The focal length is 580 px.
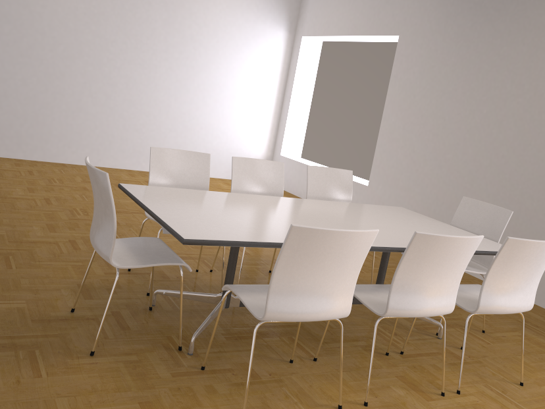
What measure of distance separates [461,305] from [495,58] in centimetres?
353

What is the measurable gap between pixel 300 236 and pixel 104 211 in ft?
3.56

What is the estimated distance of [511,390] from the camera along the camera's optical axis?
3.50 m

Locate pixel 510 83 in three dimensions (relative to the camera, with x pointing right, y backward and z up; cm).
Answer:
(236, -581, 120)

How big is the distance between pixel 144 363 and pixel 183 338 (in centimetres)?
39

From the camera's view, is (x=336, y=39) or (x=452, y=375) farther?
(x=336, y=39)

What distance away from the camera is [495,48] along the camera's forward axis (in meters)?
5.98

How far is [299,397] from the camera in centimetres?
295

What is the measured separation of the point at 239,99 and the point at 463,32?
388cm

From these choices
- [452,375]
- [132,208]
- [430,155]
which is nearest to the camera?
[452,375]

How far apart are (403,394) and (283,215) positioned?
4.07 ft

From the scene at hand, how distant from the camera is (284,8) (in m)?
9.19

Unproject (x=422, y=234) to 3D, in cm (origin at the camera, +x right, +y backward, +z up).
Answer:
(72, -282, -14)

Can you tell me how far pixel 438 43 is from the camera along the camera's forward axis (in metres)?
6.68

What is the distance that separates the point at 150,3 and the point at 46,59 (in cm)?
166

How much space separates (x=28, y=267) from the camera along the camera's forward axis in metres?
3.99

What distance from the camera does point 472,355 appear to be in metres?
3.93

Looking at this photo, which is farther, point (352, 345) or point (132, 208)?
point (132, 208)

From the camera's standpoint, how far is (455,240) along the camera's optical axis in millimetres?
2896

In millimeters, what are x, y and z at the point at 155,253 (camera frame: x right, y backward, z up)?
(-645, -3202, -267)

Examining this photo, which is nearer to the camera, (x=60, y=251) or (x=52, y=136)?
(x=60, y=251)

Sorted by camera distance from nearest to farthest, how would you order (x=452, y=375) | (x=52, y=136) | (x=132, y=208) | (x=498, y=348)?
(x=452, y=375)
(x=498, y=348)
(x=132, y=208)
(x=52, y=136)

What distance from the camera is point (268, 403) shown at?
112 inches
